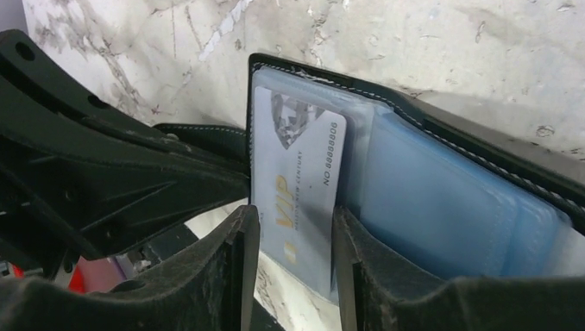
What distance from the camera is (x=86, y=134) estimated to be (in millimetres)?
159

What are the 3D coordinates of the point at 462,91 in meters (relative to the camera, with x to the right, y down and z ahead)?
(0.051, -0.022, 0.109)

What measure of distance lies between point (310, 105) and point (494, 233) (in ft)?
0.253

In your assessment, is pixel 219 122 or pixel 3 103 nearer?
pixel 3 103

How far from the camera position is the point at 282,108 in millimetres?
154

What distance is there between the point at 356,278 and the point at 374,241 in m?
0.020

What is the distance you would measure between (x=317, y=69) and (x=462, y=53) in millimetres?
58

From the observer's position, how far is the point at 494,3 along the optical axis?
9.7 centimetres

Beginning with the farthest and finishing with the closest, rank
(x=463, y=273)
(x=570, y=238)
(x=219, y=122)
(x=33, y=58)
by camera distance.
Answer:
(x=219, y=122)
(x=33, y=58)
(x=463, y=273)
(x=570, y=238)

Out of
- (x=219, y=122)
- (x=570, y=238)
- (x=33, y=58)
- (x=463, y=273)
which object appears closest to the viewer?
(x=570, y=238)

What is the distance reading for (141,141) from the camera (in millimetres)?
176

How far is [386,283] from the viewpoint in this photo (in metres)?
0.073

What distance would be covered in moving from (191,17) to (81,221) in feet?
0.390

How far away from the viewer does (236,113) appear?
19.8 centimetres

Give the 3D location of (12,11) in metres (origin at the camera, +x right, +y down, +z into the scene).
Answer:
(-0.377, -0.208, 0.516)

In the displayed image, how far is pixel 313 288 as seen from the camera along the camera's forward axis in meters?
0.171

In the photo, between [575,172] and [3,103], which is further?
[3,103]

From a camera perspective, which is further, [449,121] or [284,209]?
[284,209]

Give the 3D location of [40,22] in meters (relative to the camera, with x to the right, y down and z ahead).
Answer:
(-0.291, -0.166, 0.443)

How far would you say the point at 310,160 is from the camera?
0.150 m

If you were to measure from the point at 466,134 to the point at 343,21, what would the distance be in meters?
0.060

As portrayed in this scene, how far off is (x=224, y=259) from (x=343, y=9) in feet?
0.311

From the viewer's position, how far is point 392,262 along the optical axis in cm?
8.7
